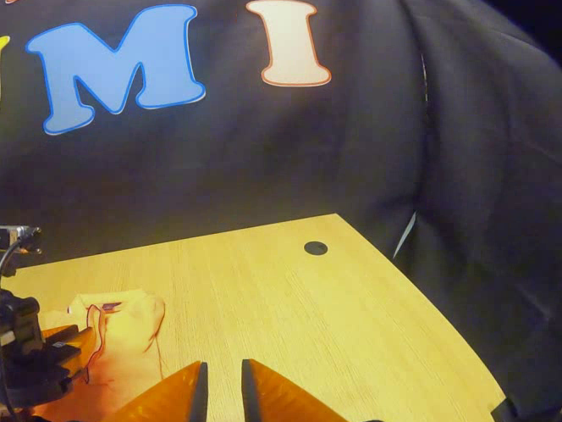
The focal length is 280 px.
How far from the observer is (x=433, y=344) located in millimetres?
345

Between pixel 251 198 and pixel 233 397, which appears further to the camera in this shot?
pixel 251 198

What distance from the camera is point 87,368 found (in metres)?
0.257

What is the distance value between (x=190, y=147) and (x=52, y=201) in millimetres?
373

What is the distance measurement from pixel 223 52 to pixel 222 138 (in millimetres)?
240

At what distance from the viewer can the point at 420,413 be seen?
23.2cm

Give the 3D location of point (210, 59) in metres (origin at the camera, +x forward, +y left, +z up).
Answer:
(0.508, 0.131, 0.390)

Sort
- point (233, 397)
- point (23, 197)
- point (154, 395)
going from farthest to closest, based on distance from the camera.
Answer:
point (23, 197) → point (233, 397) → point (154, 395)

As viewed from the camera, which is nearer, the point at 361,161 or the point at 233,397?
the point at 233,397

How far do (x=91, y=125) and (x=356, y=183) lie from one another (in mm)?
694

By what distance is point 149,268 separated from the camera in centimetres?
53.8

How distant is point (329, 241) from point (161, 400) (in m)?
0.600

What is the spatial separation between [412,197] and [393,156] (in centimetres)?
16.9

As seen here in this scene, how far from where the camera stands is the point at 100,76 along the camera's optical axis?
426 millimetres

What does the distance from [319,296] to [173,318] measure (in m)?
0.265

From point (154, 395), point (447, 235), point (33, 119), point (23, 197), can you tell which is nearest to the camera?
point (154, 395)

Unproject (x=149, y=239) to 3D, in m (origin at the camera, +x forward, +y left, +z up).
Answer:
(0.632, 0.334, -0.077)

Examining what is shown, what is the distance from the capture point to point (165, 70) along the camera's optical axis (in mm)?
484

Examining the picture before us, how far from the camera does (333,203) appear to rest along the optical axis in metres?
0.780

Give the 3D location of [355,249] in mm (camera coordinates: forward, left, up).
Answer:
(619, -177, -97)

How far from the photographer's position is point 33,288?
1.367 feet

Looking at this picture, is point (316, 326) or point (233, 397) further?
point (316, 326)

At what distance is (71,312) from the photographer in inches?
14.70
